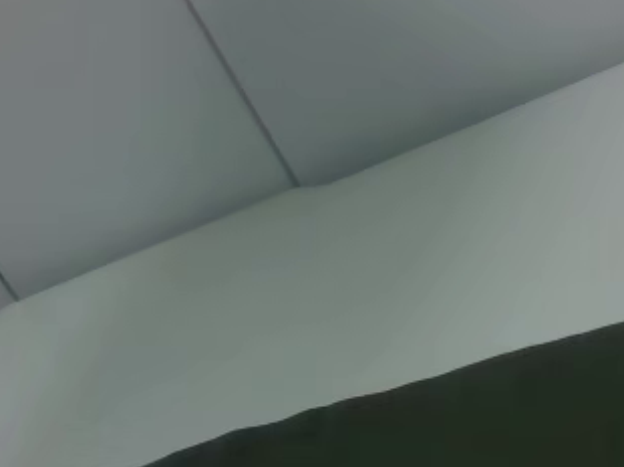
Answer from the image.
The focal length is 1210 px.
Using depth, how far is the spot at pixel <212, 347> from the spot at pixel <31, 439>?
=> Approximately 161 millimetres
Can you tell me whether the spot at pixel <246, 369> or the spot at pixel <618, 337> is closer to the camera?
=> The spot at pixel <618, 337>
What's the as-the-crow-flies distance from the spot at pixel <49, 65> to the spot at pixel <37, 308>?
=> Approximately 250 millimetres
Check whether the distance from the camera to the spot at pixel <212, 347> is below 2100 millimetres. (yes/no)
=> Yes
Depth reading at the spot at pixel <49, 65>?
=> Approximately 1090 millimetres
